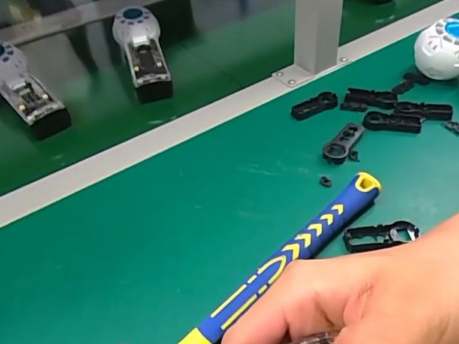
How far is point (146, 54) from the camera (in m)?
0.485
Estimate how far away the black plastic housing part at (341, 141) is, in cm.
37.7
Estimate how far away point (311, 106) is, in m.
0.426
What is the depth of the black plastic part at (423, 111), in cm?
40.8
